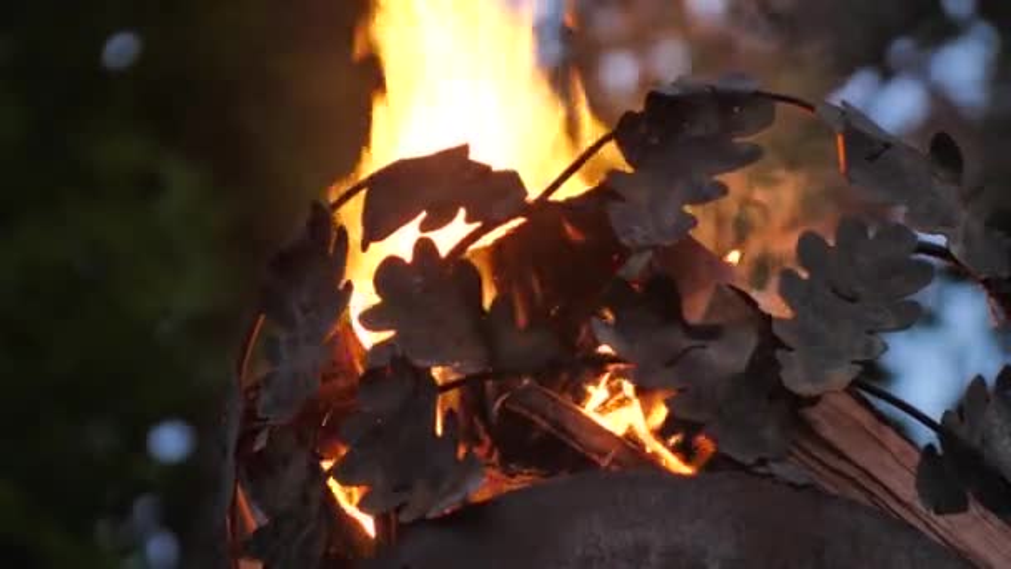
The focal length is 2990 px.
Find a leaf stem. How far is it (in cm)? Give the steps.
Pixel: (537, 200)
Endpoints: (448, 258), (614, 137)
Size in pixels = sqrt((614 - 448)**2 + (258 - 137)**2) = 205 px
Actual size ~ 11.5 cm
Depth = focal length * actual size / size in pixels = 2990 * 11.5 / 205 = 167.7 cm
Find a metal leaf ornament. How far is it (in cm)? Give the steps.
Pixel: (303, 313)
Endpoints: (278, 420), (325, 207)
Size in pixels = sqrt((325 - 278)**2 + (420 - 207)**2) = 218 px
Actual size ~ 12.1 cm
Depth = focal length * actual size / size in pixels = 2990 * 12.1 / 218 = 166.0 cm
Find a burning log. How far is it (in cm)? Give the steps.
Pixel: (574, 428)
Endpoints: (509, 393), (659, 466)
Size in pixels = sqrt((659 - 509)**2 + (466 - 393)**2) = 167 px
Actual size ~ 9.4 cm
Depth = focal length * actual size / size in pixels = 2990 * 9.4 / 167 = 168.3 cm
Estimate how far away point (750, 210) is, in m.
2.03
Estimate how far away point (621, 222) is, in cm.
163.8
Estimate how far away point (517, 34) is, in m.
1.97
